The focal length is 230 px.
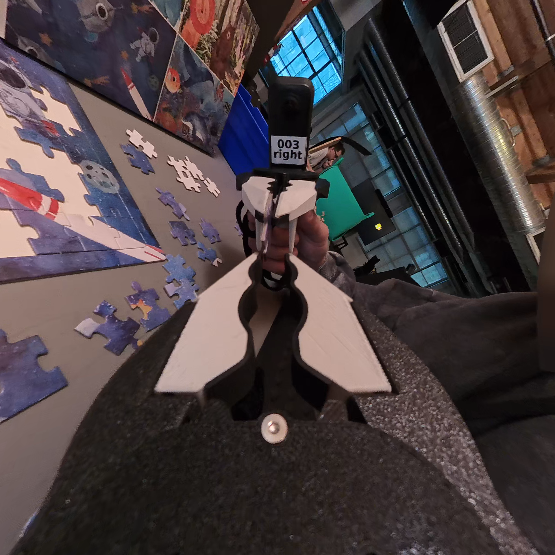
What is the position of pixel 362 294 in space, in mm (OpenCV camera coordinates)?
(154, 30, 424)

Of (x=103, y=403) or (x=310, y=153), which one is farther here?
(x=310, y=153)

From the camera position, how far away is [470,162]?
3.615 metres

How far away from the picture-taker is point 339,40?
4593 millimetres

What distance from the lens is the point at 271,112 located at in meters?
0.234

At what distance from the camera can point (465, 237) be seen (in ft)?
14.319

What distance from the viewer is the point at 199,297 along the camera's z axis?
0.316 feet

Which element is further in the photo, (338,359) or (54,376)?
(54,376)

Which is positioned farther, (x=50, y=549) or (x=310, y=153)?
(x=310, y=153)

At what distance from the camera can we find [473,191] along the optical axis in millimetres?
3820

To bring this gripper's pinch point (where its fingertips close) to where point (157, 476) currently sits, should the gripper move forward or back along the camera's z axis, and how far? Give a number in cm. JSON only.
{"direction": "back", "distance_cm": 10.8}

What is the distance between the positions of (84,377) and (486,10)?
4.916 meters

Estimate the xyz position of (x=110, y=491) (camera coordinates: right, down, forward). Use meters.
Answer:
(-0.030, 0.039, 0.042)

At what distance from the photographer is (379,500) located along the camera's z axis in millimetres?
42

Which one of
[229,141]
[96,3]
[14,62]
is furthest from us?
[229,141]

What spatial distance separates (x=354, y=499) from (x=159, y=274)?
0.219m

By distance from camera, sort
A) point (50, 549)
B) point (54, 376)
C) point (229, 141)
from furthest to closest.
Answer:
point (229, 141)
point (54, 376)
point (50, 549)

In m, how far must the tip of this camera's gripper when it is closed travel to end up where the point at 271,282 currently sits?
0.232

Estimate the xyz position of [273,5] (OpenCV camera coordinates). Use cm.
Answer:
(-0.7, -49.0, 41.9)

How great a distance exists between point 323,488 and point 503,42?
4828 mm

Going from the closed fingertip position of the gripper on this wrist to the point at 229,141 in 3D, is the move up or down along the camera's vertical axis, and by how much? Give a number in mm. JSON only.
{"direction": "up", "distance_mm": 289}

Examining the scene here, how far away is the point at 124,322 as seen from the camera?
0.168 m

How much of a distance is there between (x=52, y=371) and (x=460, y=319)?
40.9 centimetres

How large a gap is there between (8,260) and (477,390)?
389mm

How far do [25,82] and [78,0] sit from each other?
96mm

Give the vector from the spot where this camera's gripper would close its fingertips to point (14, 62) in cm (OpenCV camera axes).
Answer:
(-21.8, -16.4, 4.0)

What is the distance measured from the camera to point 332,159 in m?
2.425
